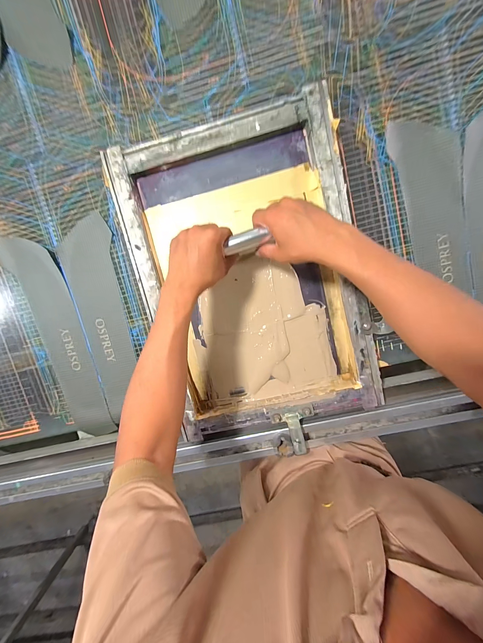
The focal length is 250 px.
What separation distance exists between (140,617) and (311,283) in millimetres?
463

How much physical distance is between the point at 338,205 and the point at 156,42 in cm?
42.6

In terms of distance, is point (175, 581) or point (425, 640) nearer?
point (425, 640)

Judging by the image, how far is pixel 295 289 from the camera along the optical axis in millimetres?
488

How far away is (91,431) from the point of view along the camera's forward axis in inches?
22.53

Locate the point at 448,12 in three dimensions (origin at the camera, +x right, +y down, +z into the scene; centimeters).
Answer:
(33.1, -49.4, 40.7)

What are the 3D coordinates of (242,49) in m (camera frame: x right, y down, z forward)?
(0.001, -0.466, 0.435)

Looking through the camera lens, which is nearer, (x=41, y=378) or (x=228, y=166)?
(x=228, y=166)

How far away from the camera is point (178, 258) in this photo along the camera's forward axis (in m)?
0.35

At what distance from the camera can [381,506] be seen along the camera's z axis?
23.5cm

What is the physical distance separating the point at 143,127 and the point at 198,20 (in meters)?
0.19

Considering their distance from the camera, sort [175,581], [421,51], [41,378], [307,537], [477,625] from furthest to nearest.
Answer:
[41,378] > [421,51] > [307,537] > [175,581] > [477,625]

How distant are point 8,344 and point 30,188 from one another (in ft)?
1.06

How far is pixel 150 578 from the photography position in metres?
0.20

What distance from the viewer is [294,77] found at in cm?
43.6

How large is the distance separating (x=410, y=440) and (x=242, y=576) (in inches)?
64.36

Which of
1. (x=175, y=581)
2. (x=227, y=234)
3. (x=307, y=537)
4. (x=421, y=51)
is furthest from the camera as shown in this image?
(x=421, y=51)

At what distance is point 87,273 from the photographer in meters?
0.51

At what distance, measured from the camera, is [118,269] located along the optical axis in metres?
0.51

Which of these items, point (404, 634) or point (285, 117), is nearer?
point (404, 634)

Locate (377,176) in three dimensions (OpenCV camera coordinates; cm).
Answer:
(24.1, -25.7, 45.1)

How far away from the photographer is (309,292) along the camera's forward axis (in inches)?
19.20

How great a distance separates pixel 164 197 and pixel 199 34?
0.27 m
